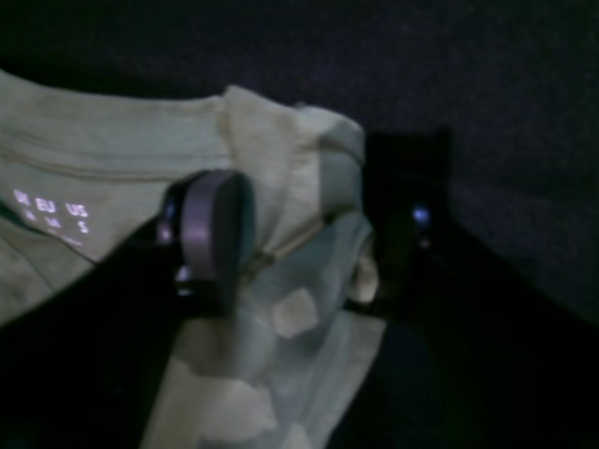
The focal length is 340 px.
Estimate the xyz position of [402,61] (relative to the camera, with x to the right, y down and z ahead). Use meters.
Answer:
(0.030, -0.048, 0.101)

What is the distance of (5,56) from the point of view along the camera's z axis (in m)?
0.156

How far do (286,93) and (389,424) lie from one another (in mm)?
138

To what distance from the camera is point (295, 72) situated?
113mm

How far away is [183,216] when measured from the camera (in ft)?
0.250

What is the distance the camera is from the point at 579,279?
10.1 cm

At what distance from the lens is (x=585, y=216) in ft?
0.314

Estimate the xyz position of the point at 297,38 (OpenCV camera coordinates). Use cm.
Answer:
(-0.1, -5.9, 10.9)

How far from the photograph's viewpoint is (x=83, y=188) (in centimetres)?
12.8

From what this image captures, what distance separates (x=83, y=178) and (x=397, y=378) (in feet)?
0.464

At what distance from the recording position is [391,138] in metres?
0.108

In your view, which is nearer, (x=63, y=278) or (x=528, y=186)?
(x=528, y=186)

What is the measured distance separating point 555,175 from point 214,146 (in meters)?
0.103

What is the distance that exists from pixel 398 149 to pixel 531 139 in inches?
1.43

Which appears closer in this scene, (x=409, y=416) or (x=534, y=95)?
(x=534, y=95)

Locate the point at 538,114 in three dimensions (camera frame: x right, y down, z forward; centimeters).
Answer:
(6.5, -3.0, 9.3)

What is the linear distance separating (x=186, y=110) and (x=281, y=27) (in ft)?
0.136

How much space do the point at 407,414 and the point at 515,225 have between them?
3.45 inches

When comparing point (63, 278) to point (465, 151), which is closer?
point (465, 151)

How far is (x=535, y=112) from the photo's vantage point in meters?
0.093

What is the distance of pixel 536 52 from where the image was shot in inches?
3.51
